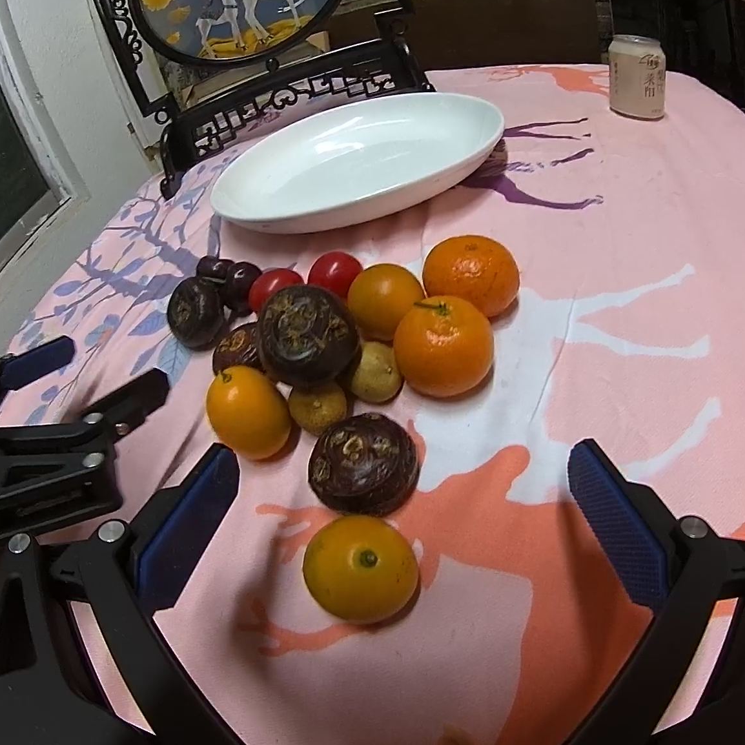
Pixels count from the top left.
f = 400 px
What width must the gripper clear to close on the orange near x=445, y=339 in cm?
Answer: 3.9 cm
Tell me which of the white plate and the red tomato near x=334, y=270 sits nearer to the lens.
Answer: The red tomato
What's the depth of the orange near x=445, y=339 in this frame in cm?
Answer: 14.7 cm
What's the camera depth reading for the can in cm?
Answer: 27.4 cm
